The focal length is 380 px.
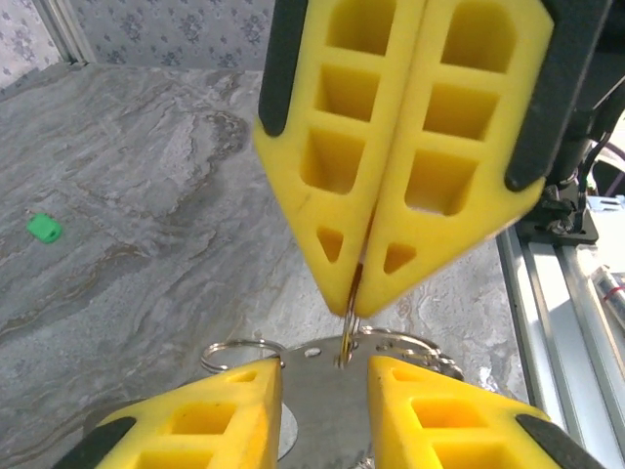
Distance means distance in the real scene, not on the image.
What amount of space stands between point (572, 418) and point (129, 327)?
1.093ft

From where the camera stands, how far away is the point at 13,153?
48.5cm

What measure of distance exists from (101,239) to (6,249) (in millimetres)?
93

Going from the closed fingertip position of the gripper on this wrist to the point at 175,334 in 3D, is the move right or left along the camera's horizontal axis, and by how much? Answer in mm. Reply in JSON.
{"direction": "left", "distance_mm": 115}

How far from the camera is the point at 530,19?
0.06m

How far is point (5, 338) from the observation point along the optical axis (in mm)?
307

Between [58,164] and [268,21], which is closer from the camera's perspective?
[58,164]

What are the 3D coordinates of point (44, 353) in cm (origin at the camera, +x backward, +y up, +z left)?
(-29.8, -9.3, 21.4)

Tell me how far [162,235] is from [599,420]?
385 mm

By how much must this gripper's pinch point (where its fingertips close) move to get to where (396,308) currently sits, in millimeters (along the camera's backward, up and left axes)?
(-222, -25, -64)

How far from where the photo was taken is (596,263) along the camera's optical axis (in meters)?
0.34

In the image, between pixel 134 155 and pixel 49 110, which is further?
pixel 49 110

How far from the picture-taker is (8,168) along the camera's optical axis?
464mm

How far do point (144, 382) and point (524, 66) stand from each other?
304 mm

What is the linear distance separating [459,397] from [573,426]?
0.25 meters

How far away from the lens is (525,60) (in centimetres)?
5.8

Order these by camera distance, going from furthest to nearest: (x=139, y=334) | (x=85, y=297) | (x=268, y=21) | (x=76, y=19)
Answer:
(x=76, y=19)
(x=268, y=21)
(x=85, y=297)
(x=139, y=334)

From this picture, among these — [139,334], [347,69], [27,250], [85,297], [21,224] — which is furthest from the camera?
[21,224]

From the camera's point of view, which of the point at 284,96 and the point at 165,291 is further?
the point at 165,291

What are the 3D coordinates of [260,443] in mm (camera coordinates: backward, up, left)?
(-69, -38, 10)

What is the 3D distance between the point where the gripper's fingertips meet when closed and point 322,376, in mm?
5

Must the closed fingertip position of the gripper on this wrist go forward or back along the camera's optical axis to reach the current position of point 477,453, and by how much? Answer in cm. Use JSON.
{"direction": "back", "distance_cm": 3.4}

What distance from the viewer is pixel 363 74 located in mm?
64

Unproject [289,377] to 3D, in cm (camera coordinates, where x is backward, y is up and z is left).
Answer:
(-9.9, -3.7, 0.7)

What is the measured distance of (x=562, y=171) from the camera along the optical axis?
1.216ft

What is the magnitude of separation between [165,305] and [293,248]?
4.82 inches

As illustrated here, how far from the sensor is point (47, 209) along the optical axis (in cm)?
41.1
